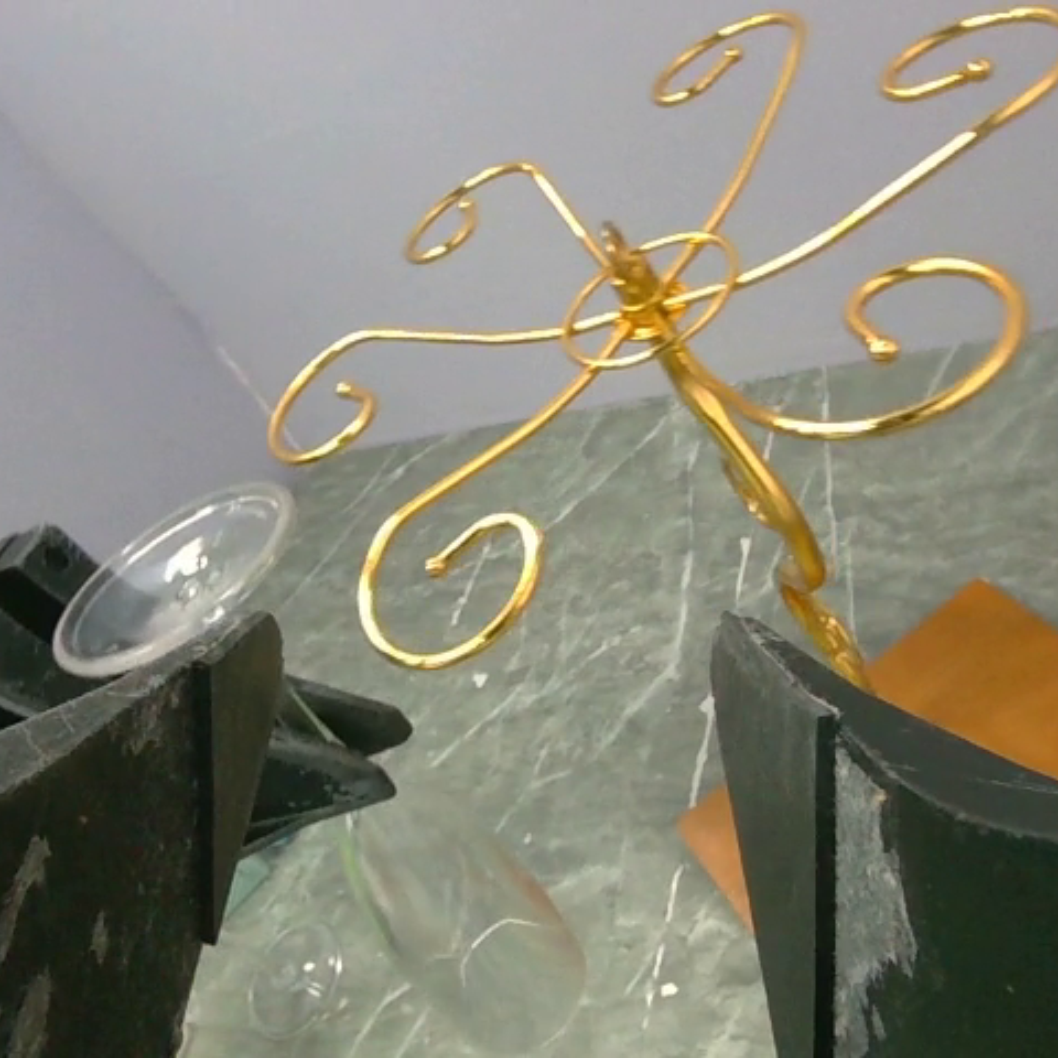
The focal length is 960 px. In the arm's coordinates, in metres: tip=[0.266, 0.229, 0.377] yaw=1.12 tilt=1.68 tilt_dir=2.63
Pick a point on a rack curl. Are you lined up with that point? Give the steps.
Rack curl: pixel (653, 325)
Spot straight below the gripper: below the image
Gap right in the image ≈ 0.020 m
Gap up in the image ≈ 0.151 m
Image right, in the arm's axes = (cos(yaw), sin(yaw)) = (cos(1.12), sin(1.12)) = (0.436, 0.900)
Image up, in the arm's axes = (-sin(yaw), cos(yaw)) = (-0.900, 0.436)
Move = gap right × image right + gap up × image up = 0.020 × (0.436, 0.900) + 0.151 × (-0.900, 0.436) = (-0.127, 0.084) m
Goal = tip + move = (0.266, 0.229) + (-0.127, 0.084) = (0.139, 0.313) m
Length of the move = √((-0.127)² + 0.084²) = 0.152 m
Lined up (within 0.02 m)? 0.152 ≥ 0.02, so no
